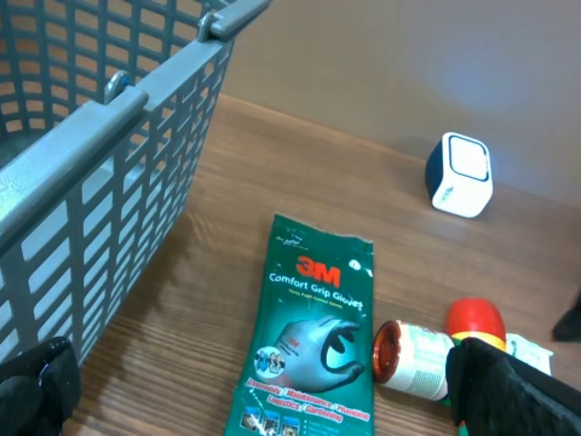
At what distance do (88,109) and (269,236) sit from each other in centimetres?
38.4

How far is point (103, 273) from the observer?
0.797 ft

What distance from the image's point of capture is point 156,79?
173 mm

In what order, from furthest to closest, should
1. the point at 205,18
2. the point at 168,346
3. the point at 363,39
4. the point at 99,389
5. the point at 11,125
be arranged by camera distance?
1. the point at 363,39
2. the point at 11,125
3. the point at 168,346
4. the point at 99,389
5. the point at 205,18

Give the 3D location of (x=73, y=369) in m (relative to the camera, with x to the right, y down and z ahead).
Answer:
(-0.053, 0.037, 0.092)

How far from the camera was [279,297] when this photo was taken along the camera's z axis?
1.388ft

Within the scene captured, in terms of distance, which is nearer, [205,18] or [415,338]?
[205,18]

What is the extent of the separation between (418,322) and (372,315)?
0.07 m

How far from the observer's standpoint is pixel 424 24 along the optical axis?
62.5 centimetres

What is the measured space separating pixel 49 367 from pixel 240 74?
695 mm

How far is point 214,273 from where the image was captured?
441mm

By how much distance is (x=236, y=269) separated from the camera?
0.45 metres

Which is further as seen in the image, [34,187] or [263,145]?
[263,145]

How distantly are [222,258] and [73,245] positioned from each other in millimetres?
289

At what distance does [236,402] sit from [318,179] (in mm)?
378

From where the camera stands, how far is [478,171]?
658mm

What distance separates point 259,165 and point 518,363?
549 mm

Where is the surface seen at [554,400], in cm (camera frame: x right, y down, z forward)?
(4.4, 3.1, 6.8)

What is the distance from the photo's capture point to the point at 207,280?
1.414 ft

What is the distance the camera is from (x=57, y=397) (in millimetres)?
84

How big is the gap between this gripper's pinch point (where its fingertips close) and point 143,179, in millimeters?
167

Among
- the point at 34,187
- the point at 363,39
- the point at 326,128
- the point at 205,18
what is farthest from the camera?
the point at 326,128

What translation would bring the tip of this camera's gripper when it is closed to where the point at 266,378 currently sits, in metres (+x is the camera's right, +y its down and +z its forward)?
(-0.016, 0.112, 0.260)

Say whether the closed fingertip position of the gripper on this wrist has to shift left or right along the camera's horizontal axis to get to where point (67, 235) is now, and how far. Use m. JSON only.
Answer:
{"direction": "left", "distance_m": 0.089}

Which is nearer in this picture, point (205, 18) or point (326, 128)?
point (205, 18)

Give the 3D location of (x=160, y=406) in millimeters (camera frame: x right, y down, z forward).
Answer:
(-111, 160, 327)

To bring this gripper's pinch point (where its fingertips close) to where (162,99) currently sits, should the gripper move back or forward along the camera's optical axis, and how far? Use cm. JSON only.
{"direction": "forward", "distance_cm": 6.8}
